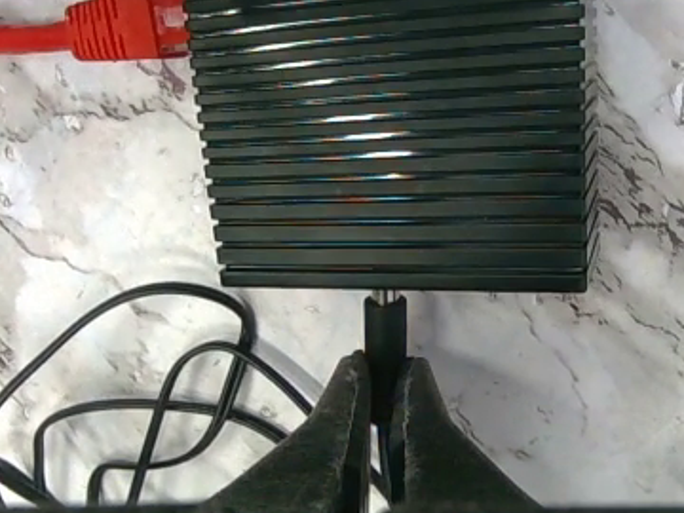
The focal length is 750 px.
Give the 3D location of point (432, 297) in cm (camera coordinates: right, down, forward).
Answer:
(1.9, 0.9, 15.4)

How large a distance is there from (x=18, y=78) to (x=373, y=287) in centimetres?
10.1

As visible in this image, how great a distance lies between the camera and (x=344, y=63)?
0.389 ft

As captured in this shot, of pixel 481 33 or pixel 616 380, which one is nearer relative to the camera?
pixel 481 33

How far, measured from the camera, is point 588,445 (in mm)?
151

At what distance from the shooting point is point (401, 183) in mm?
120

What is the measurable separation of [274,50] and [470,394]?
81 millimetres

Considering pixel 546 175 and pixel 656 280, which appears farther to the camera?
pixel 656 280

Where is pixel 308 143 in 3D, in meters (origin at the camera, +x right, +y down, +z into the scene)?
(-0.005, -0.019, 0.125)

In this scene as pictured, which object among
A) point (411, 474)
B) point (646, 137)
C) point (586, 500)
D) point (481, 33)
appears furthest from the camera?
point (586, 500)

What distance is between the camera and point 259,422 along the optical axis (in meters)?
0.179

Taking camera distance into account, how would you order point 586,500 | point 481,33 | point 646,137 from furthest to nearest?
point 586,500 → point 646,137 → point 481,33

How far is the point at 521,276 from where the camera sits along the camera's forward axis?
118mm

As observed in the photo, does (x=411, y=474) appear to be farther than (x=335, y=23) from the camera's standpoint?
No

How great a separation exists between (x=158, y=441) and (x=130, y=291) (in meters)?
0.041

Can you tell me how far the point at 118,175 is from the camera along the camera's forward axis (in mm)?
174

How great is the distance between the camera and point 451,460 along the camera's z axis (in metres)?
0.090

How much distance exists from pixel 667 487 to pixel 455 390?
49 millimetres

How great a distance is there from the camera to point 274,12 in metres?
0.121

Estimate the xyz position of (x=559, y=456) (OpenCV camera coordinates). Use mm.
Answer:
(47, 43, 154)

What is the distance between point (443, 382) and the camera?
159mm

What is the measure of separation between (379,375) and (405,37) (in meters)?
0.059

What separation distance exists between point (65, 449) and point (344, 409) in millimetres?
124
